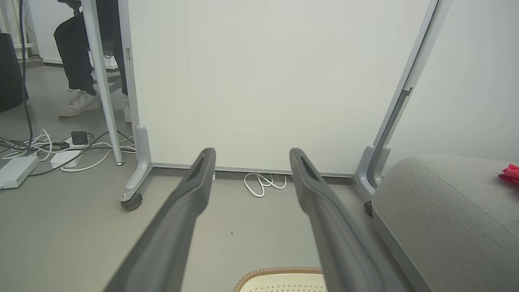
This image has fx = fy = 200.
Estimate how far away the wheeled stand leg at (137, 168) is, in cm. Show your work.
Actual size ≈ 28.1 cm
Opposite edges: (127, 209), (147, 134)
Size in the image = √((147 − 127)² + (209 − 134)²) = 78 px
Depth = focal length × actual size / size in the image = 200 × 28.1 / 78 = 72.1 cm
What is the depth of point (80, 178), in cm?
79.9
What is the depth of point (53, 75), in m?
2.051
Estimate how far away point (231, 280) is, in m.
0.530
